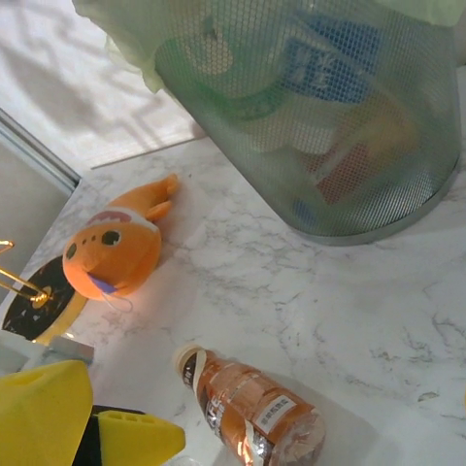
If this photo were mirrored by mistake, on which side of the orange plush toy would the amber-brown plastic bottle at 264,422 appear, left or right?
left
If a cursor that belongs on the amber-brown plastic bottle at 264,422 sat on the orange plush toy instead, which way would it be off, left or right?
left
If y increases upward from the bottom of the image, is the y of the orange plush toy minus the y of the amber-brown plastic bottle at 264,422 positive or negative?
positive
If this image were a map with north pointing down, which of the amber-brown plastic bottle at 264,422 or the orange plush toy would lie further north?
the amber-brown plastic bottle
